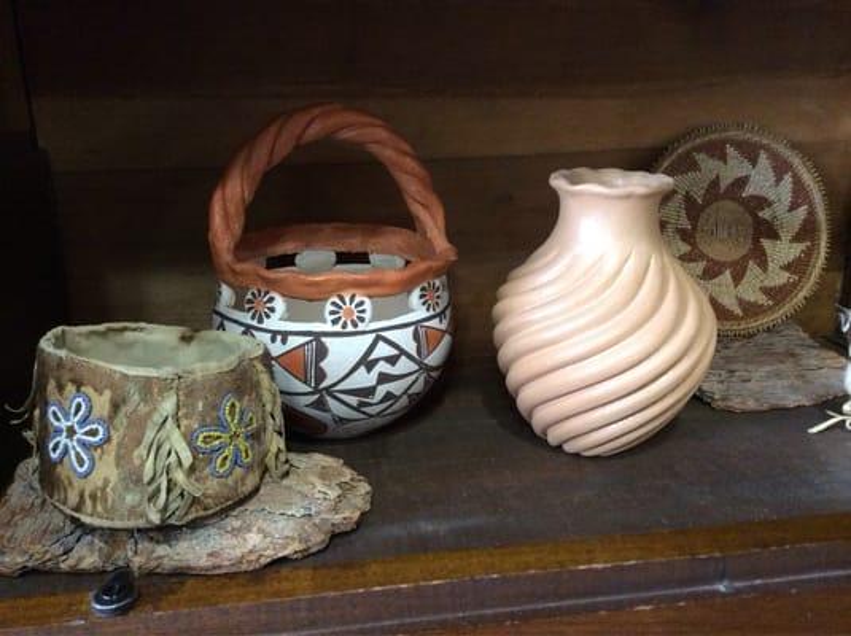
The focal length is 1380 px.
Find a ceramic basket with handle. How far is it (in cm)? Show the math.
Position in the image: (333, 296)
Opposite edges: (291, 115), (374, 426)
Size in pixels = √((374 − 291)² + (426 − 115)²) = 322 px
True size ≈ 19.9 cm
Distance = focal length × true size / size in pixels = 1380 × 19.9 / 322 = 85.3 cm
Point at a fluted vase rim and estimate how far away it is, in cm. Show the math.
Position in the image: (611, 182)
Opposite edges: (549, 180), (673, 185)
Size in pixels = √((673 − 549)² + (185 − 180)²) = 124 px
True size ≈ 7.8 cm
Distance = focal length × true size / size in pixels = 1380 × 7.8 / 124 = 86.8 cm
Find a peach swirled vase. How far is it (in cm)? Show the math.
Position in the image: (602, 318)
Opposite edges: (595, 452), (611, 169)
Size in pixels = √((611 − 595)² + (452 − 169)²) = 283 px
True size ≈ 17.5 cm
Distance = focal length × true size / size in pixels = 1380 × 17.5 / 283 = 85.3 cm
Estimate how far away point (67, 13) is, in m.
0.92
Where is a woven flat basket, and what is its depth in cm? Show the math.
Position in the image: (746, 223)
Opposite edges: (714, 127), (777, 323)
Size in pixels = √((777 − 714)² + (323 − 127)²) = 206 px
True size ≈ 15.3 cm
Distance = focal length × true size / size in pixels = 1380 × 15.3 / 206 = 102.5 cm
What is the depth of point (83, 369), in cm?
74.2
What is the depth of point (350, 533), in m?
0.79
